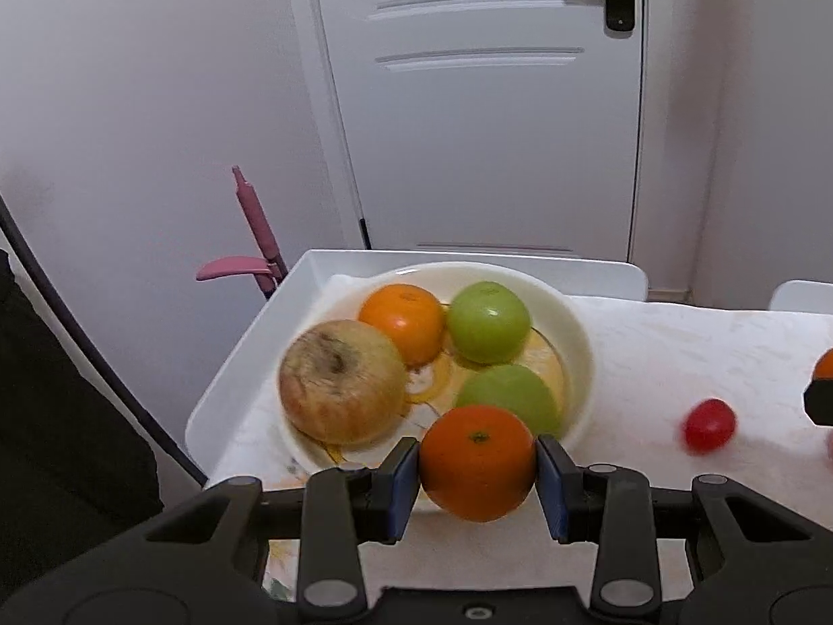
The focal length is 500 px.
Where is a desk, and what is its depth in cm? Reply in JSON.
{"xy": [772, 481], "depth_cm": 25.2}
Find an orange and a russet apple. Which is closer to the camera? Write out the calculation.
Orange: pixel (403, 322), depth ≈ 31.0 cm
Russet apple: pixel (341, 382), depth ≈ 25.4 cm
Depths: 25.4 < 31.0
Answer: russet apple
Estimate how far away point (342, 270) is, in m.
0.405
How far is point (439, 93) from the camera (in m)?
1.125
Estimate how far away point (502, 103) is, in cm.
111.7
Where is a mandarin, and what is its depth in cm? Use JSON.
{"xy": [478, 462], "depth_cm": 13.1}
